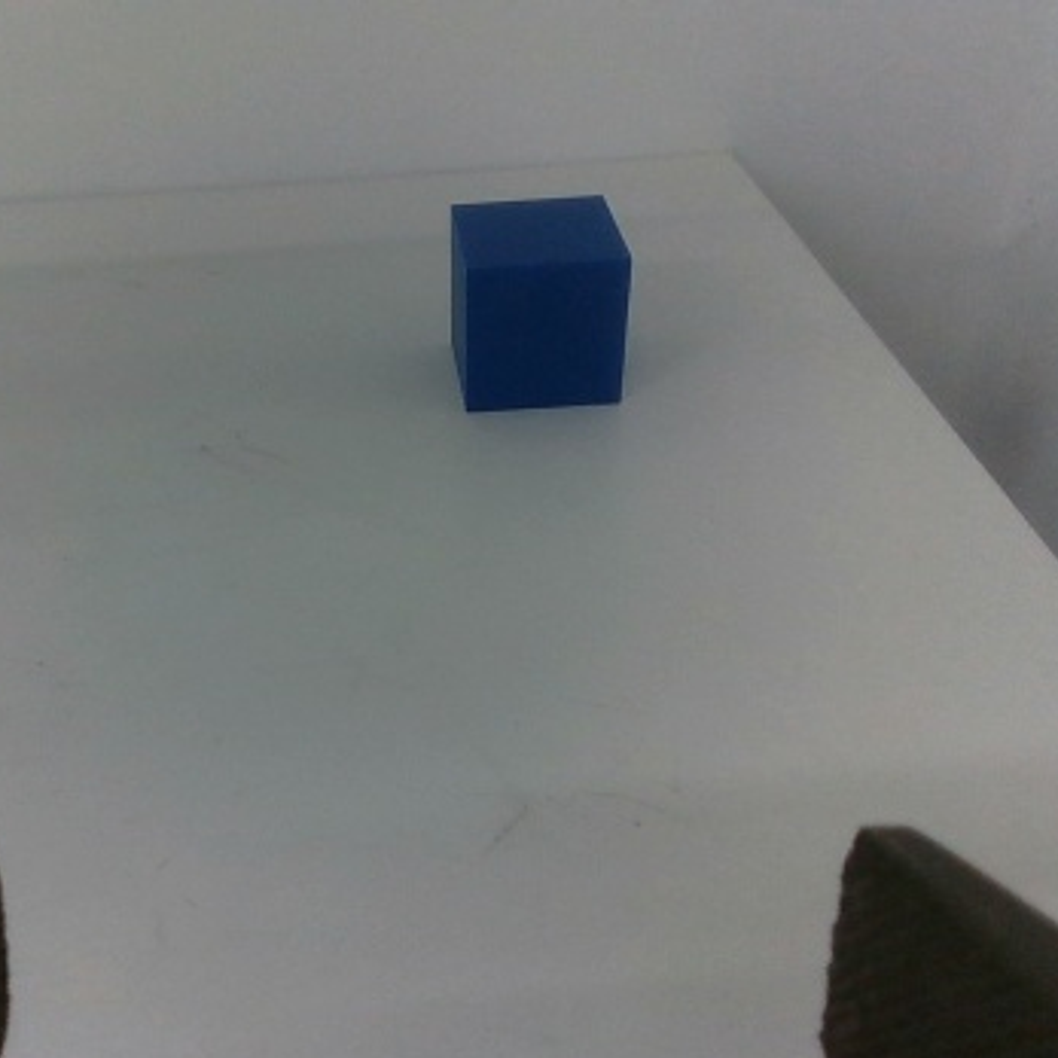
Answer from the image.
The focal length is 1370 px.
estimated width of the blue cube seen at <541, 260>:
5cm
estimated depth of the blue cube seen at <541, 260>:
42cm
